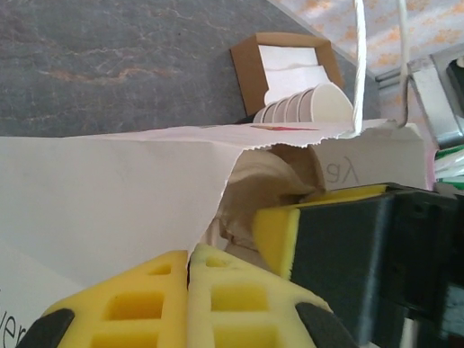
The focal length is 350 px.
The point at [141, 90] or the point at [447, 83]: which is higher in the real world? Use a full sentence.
The one that's higher is the point at [447, 83].
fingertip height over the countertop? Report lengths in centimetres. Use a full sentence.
The fingertips are 28.8 centimetres off the countertop.
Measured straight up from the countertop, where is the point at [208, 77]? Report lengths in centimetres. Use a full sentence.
Measured up from the countertop, the point at [208, 77] is at 0.0 centimetres.
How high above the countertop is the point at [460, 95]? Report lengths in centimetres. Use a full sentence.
Measured up from the countertop, the point at [460, 95] is at 32.9 centimetres.
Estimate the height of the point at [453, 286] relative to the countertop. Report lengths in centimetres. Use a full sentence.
Measured up from the countertop, the point at [453, 286] is at 31.9 centimetres.
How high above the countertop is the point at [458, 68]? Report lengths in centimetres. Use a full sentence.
Relative to the countertop, the height of the point at [458, 68] is 33.0 centimetres.
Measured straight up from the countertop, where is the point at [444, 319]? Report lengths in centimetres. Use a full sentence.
Relative to the countertop, the height of the point at [444, 319] is 31.4 centimetres.
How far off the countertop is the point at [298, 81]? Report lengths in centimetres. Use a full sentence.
Relative to the countertop, the height of the point at [298, 81] is 3.1 centimetres.
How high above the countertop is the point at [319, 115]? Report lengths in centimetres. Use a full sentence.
Relative to the countertop, the height of the point at [319, 115] is 17.7 centimetres.
